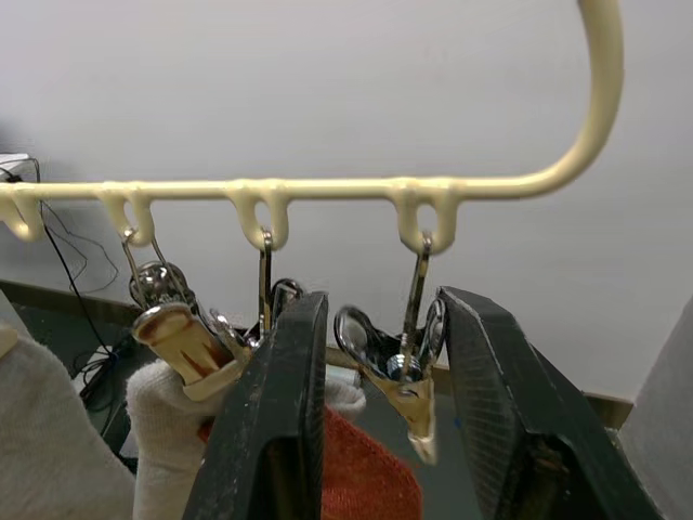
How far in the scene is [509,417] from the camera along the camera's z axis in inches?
2.51

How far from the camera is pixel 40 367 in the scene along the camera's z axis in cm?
18.6

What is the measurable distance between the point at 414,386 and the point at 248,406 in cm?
5.9

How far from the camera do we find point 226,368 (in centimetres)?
11.8

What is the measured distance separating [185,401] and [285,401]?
3.53 inches

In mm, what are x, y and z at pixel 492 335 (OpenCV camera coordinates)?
(26, 14, 75)

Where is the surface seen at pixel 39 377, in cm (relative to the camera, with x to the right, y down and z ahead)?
(-13.5, 5.3, 18.5)

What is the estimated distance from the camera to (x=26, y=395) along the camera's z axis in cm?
18.0

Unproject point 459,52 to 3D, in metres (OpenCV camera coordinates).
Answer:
(0.184, -0.331, 0.679)

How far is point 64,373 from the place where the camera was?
19.9 centimetres

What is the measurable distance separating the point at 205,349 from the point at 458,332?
0.229ft

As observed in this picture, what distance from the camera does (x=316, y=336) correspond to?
0.078 m

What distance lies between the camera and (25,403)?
18.0 cm

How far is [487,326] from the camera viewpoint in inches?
3.04

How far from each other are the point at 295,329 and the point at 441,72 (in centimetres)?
72.1

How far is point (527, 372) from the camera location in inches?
2.67
